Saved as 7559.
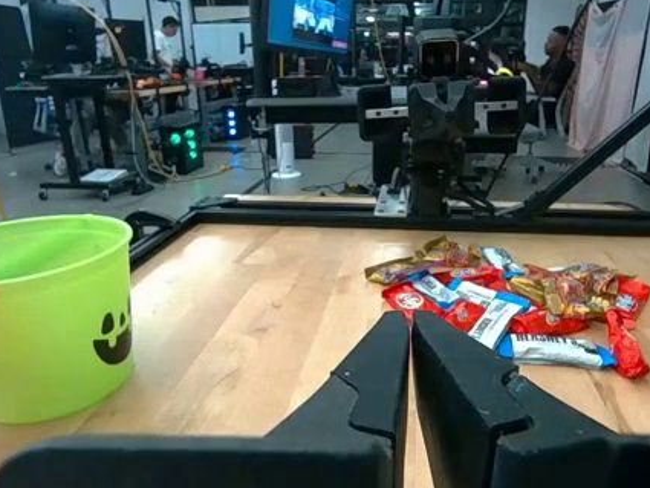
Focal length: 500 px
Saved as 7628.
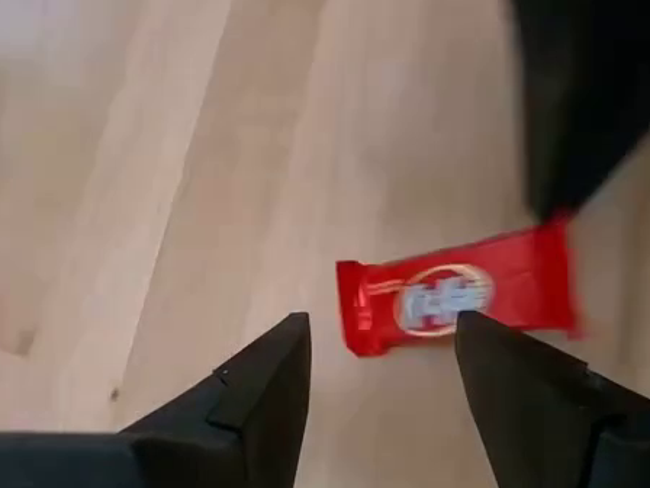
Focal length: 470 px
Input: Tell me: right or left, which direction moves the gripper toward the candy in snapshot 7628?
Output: right
